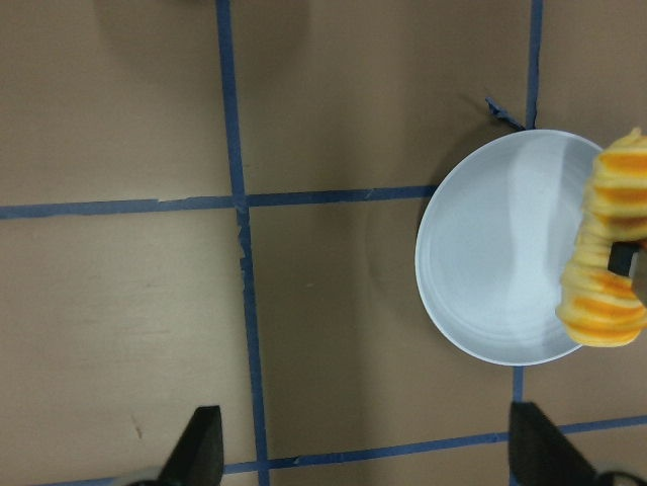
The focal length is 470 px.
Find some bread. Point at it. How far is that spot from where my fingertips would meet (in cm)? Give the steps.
Where the fingertips would meet: at (362, 413), depth ≈ 16.0 cm
Bread: at (601, 311), depth ≈ 30.5 cm
Ahead = object depth − fingertip depth = 30.5 − 16.0 = 14.5 cm
Right of the fingertips ≈ 16.6 cm
Down from the fingertips ≈ -1.4 cm
Distance = √(ahead² + right² + down²) = √(14.5² + 16.6² + (-1.4)²) = 22.1 cm
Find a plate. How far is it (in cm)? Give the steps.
Location: (499, 225)
Edges: (491, 361), (514, 134)
Apparent size = √((514 − 491)² + (361 − 134)²) = 228 px
Physical size ≈ 19.0 cm
Depth = focal length × physical size / apparent size = 470 × 19.0 / 228 = 39.2 cm
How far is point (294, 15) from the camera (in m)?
0.351
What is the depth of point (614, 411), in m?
0.460
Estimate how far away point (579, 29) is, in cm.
38.0
